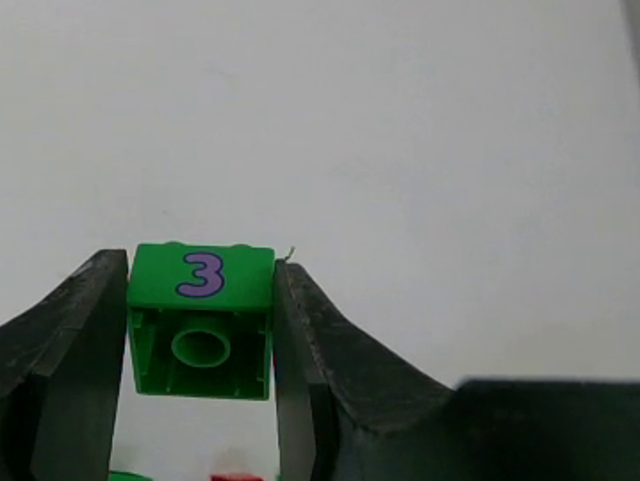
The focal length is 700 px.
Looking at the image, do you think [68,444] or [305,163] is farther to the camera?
[305,163]

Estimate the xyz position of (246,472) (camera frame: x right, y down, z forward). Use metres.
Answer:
(-0.046, 0.144, 0.442)

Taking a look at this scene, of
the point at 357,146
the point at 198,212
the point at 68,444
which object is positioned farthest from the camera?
the point at 357,146

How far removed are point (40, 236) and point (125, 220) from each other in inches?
2.15

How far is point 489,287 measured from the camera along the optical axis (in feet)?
2.00

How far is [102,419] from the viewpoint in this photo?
4.70 inches

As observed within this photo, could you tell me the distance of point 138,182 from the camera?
432mm

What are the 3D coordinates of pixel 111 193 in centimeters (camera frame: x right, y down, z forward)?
(-12.8, -2.9, 41.9)

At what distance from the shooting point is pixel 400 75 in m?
0.60

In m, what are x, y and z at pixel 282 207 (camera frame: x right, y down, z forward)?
(-0.027, -0.024, 0.497)

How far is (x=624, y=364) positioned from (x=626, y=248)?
0.385 feet

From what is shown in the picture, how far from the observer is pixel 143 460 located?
40.3 cm

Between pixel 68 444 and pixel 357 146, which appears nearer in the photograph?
pixel 68 444

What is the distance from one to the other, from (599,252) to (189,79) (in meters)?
0.45

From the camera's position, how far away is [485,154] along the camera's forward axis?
2.113ft

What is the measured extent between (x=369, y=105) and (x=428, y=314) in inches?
6.71

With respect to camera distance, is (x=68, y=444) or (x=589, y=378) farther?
(x=589, y=378)

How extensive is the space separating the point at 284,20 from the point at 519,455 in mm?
529

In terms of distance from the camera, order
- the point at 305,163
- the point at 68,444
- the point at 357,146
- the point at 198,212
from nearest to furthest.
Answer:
the point at 68,444
the point at 198,212
the point at 305,163
the point at 357,146

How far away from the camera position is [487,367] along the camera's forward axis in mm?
590

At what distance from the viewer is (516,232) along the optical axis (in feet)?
2.12

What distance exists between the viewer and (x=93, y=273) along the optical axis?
12.7 centimetres

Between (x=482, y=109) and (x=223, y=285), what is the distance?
54.5 cm
